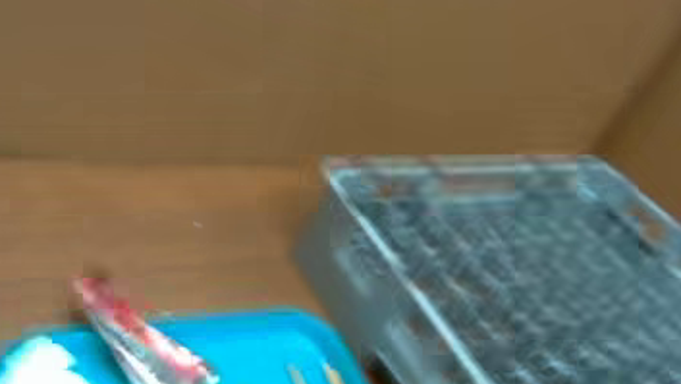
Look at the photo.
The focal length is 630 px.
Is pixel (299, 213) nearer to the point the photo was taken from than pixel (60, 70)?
No
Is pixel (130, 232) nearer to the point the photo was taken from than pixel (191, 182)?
Yes
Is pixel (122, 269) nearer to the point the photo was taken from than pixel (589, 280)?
Yes
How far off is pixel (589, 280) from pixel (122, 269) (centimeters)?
55.4 cm
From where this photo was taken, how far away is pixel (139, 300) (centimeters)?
54.4 cm
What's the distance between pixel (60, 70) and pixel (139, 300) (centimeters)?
23.6 cm
